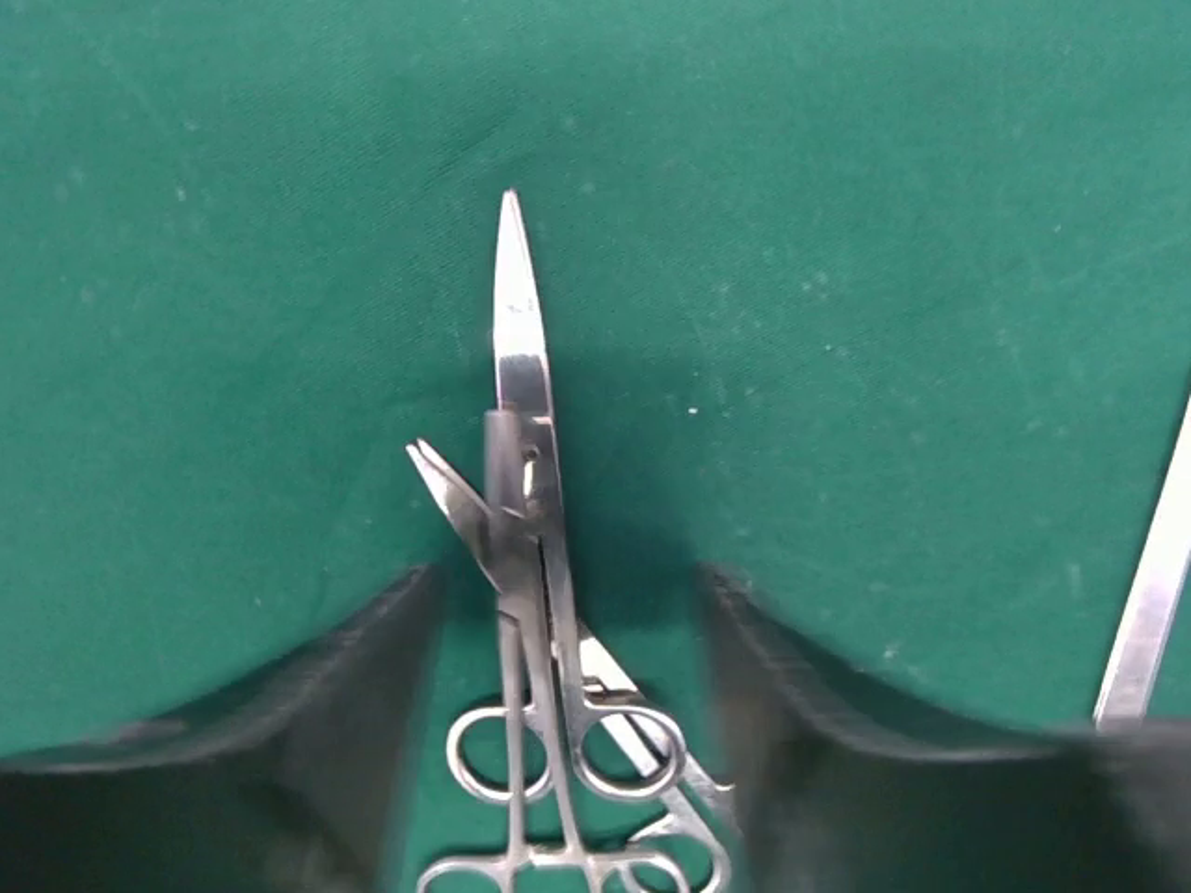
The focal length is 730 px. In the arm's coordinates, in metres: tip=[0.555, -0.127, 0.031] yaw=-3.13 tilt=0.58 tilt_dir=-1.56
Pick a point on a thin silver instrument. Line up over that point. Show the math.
Thin silver instrument: at (1156, 590)
Going straight down, the gripper lands at: (568, 559)
Gap right in the image: about 0.132 m
Gap up in the image: about -0.010 m
Image right, in the arm's axes = (cos(yaw), sin(yaw)) = (cos(-3.13), sin(-3.13)) = (-1.000, -0.012)
Image up, in the arm's axes = (-sin(yaw), cos(yaw)) = (0.012, -1.000)
Move = gap right * image right + gap up * image up = 0.132 * (-1.000, -0.012) + (-0.010) * (0.012, -1.000) = (-0.132, 0.008) m
New position = tip + move = (0.555, -0.127) + (-0.132, 0.008) = (0.423, -0.119) m
Length of the move = sqrt((-0.132)^2 + 0.008^2) = 0.132 m
Already lined up (within 0.02 m)? 0.132 >= 0.02, so no
